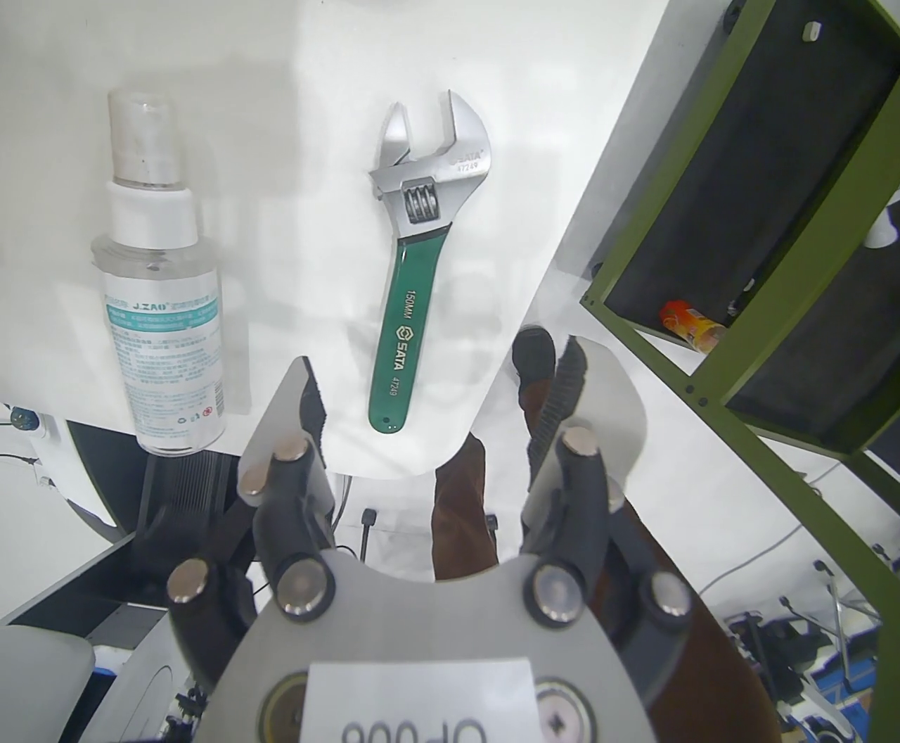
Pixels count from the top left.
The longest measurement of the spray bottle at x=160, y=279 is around 0.140 metres.
